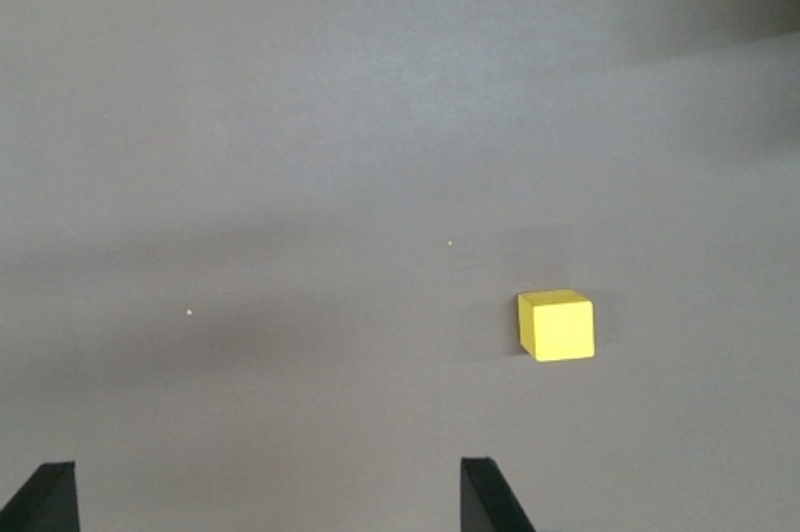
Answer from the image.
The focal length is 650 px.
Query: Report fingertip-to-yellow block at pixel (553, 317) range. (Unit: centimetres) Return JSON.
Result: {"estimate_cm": 44.1}
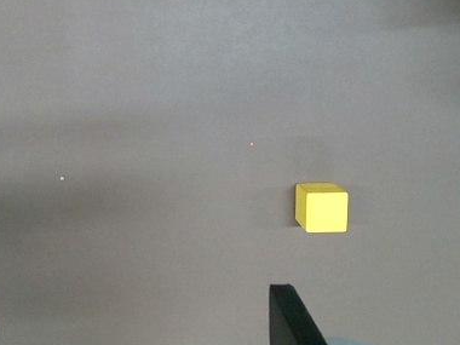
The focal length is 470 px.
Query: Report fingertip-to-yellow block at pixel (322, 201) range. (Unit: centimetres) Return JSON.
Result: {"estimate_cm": 44.5}
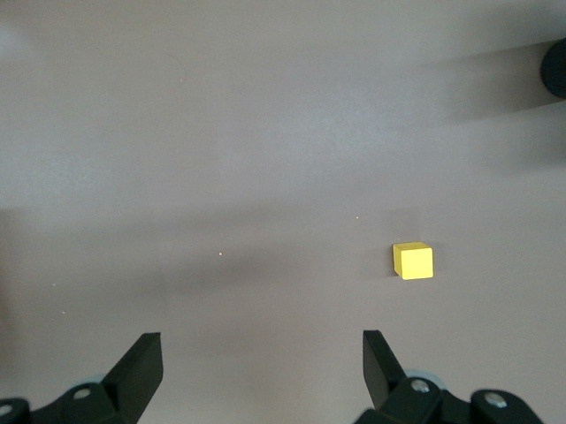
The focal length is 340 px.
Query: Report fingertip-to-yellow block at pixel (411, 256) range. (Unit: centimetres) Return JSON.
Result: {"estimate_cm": 44.1}
